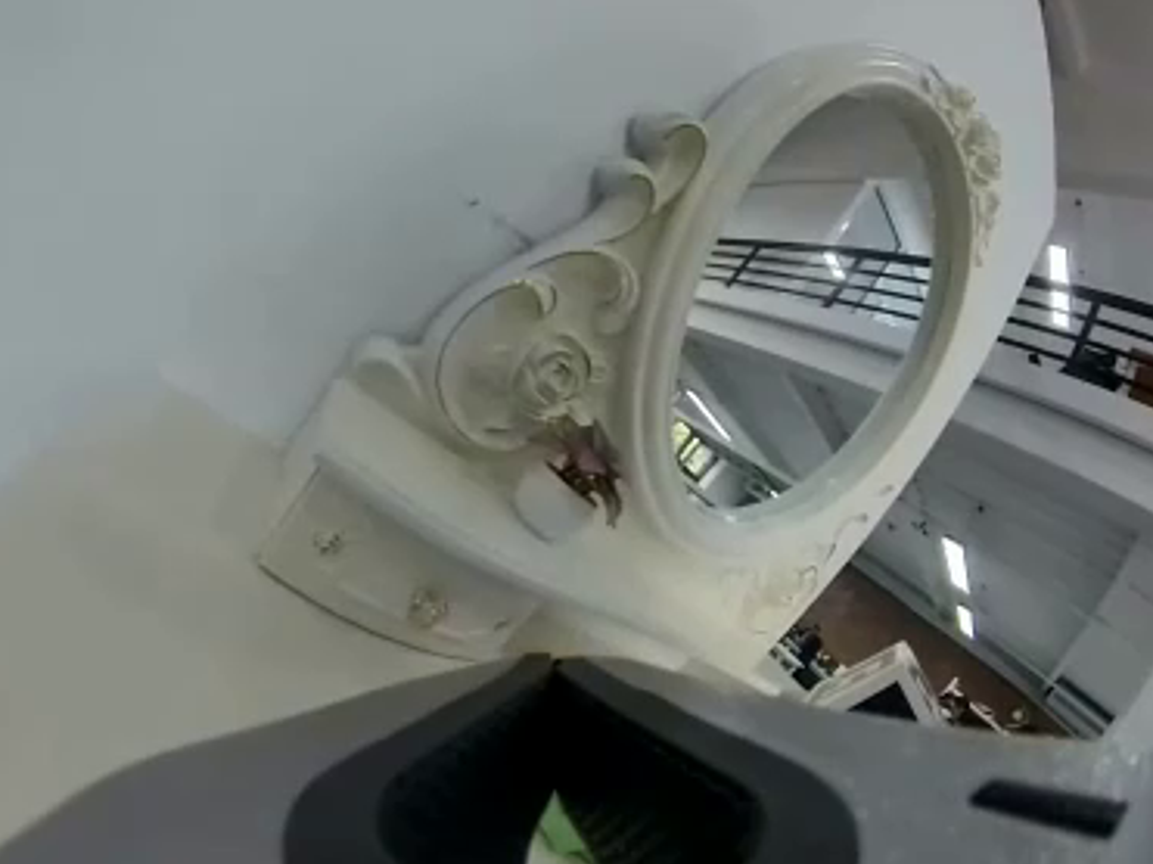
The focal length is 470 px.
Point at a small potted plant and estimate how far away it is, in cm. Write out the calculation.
Position in the image: (560, 492)
Opposite edges: (568, 418), (568, 536)
Size in the image = 536 - 418 = 118 px
Physical size ≈ 8.9 cm
Depth = focal length · physical size / size in the image = 470 · 8.9 / 118 = 35.4 cm
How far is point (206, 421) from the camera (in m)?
0.302
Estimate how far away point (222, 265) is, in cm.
28.5
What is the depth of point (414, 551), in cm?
24.7
